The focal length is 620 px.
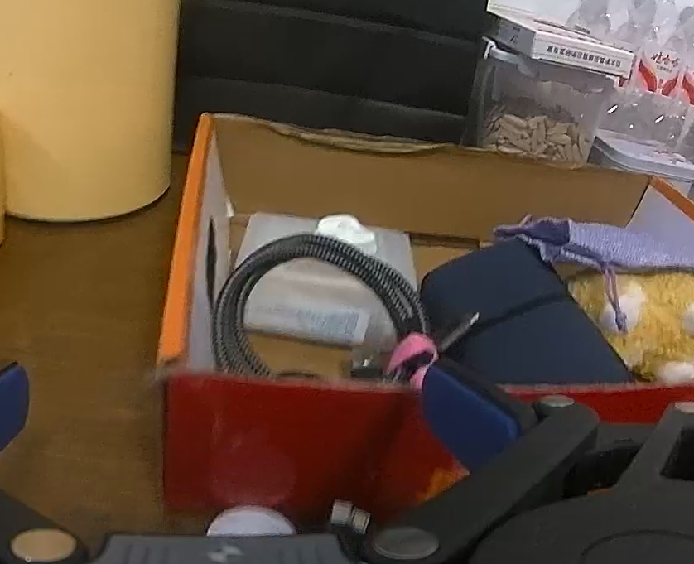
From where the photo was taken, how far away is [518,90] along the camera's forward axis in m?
0.47

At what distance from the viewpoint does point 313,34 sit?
0.45m

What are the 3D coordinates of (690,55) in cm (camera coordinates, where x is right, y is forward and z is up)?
(37.2, 54.6, 21.8)

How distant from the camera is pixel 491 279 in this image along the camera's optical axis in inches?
12.01

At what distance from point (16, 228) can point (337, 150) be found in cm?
20.0

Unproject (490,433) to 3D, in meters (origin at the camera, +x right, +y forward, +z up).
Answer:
(0.028, 0.113, -0.029)

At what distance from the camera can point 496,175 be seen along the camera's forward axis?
394mm

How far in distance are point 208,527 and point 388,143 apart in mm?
253

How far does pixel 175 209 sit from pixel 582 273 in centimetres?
25.2

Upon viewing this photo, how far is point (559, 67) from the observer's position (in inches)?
17.26

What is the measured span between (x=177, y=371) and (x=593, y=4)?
1.800 feet

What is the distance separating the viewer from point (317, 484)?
0.19m

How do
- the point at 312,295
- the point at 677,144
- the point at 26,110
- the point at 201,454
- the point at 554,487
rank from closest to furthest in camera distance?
the point at 554,487, the point at 201,454, the point at 312,295, the point at 26,110, the point at 677,144

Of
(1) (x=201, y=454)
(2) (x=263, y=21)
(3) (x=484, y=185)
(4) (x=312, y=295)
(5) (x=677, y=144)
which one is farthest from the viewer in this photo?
(5) (x=677, y=144)

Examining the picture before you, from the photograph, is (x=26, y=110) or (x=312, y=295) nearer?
(x=312, y=295)

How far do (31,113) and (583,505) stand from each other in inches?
13.13

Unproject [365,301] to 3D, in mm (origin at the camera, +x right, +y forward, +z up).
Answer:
(8, 276, -9)

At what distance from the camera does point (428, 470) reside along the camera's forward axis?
19.6cm

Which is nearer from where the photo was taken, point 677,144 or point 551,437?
point 551,437

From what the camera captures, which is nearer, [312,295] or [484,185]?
[312,295]

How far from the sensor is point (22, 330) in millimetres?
258

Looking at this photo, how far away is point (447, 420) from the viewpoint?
0.13 meters
